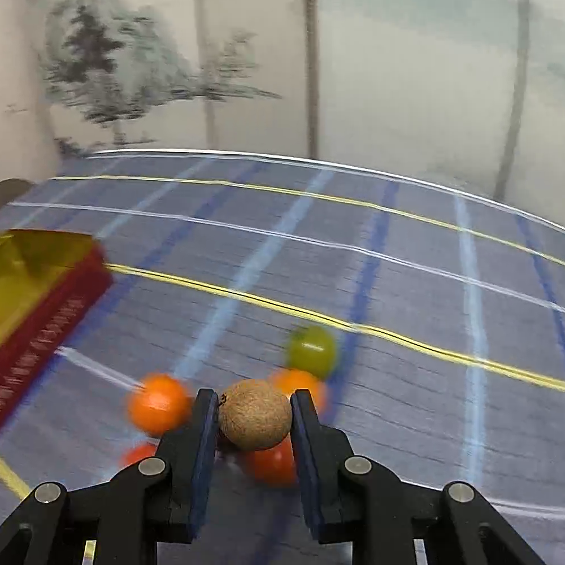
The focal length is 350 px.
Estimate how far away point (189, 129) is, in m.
1.163
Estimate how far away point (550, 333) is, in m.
0.233
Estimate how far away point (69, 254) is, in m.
0.327
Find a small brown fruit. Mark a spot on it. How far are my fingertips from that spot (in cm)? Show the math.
Where the fingertips would meet: pixel (254, 406), depth ≈ 12.9 cm
Small brown fruit: pixel (256, 412), depth ≈ 10.1 cm
Ahead = object depth − fingertip depth = 10.1 − 12.9 = -2.8 cm
Right of the fingertips ≈ 0.0 cm
Down from the fingertips ≈ -0.6 cm
Distance = √(ahead² + right² + down²) = √((-2.8)² + 0.0² + (-0.6)²) = 2.9 cm
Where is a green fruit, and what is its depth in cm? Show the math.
Location: (309, 349)
Edges: (288, 341), (336, 358)
Apparent size = √((336 − 288)² + (358 − 341)²) = 51 px
Actual size ≈ 3.2 cm
Distance from the camera = focal length × actual size ÷ apparent size = 350 × 3.2 ÷ 51 = 22.0 cm
